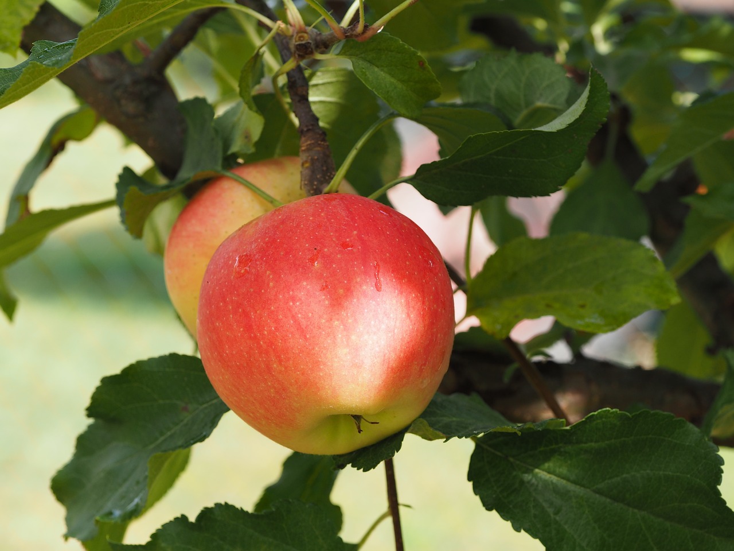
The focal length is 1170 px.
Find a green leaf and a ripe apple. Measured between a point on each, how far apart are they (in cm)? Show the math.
Green leaf: pixel (569, 283), depth ≈ 39.8 cm
Ripe apple: pixel (327, 323), depth ≈ 31.3 cm
Difference across the image ≈ 8.0 cm
Depth difference = 39.8 - 31.3 = 8.5 cm
Straight-line distance = √(difference across the image² + depth difference²) = √(8.0² + 8.5²) = 11.7 cm
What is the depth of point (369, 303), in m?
0.315
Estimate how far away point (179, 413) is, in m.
0.388
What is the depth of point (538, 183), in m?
0.355
